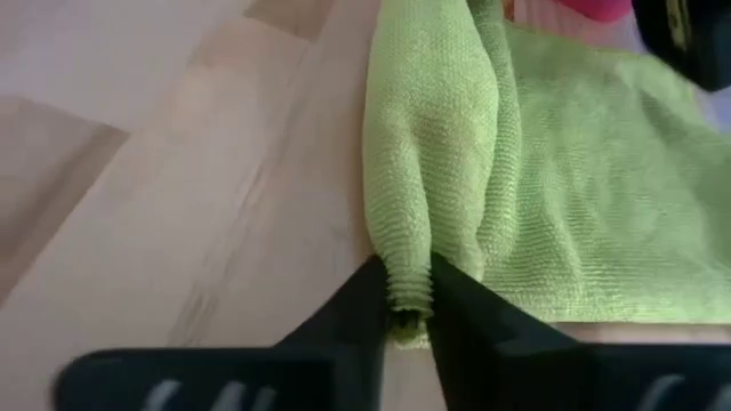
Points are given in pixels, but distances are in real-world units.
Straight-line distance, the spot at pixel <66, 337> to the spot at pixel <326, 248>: 6.0 cm.
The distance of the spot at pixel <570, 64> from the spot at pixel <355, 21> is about 11.0 cm.
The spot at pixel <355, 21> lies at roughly 15.0 cm from the camera.
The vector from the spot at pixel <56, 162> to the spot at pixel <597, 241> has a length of 17.2 cm.
